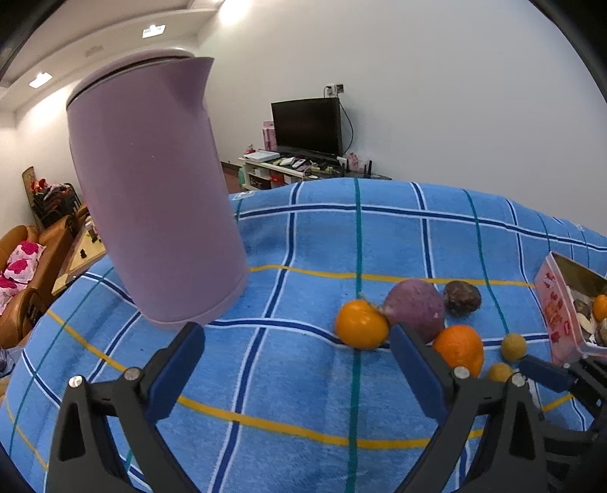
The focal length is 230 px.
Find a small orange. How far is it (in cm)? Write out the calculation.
Position in the image: (360, 324)
Opposite edges: (351, 347), (373, 304)
Size in pixels = √((373 - 351)² + (347 - 304)²) = 48 px
Physical size ≈ 3.4 cm
Distance = focal length × physical size / size in pixels = 230 × 3.4 / 48 = 16.3 cm
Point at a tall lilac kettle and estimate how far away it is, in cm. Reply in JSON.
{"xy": [152, 190], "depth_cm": 12.9}
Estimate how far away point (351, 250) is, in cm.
24.0
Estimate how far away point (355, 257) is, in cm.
23.7
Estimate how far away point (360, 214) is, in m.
0.250
